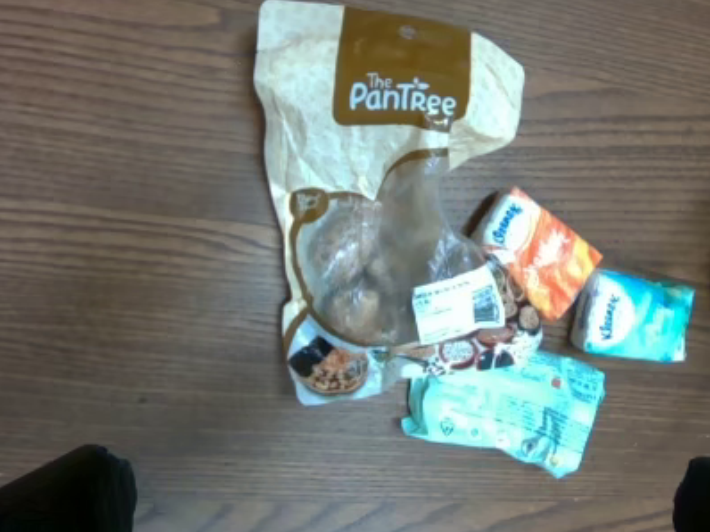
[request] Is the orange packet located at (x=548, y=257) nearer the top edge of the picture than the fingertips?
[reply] Yes.
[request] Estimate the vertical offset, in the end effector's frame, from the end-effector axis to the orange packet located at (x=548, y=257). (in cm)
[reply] Down 7.2cm.
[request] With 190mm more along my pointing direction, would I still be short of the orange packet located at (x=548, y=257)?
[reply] Yes.
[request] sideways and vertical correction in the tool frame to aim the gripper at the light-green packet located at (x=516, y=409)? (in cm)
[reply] Right 7.1cm, down 15.1cm.
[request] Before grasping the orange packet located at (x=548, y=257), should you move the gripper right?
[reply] Yes.
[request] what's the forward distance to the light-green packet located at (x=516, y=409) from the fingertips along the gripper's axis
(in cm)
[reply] Approximately 20.5cm.
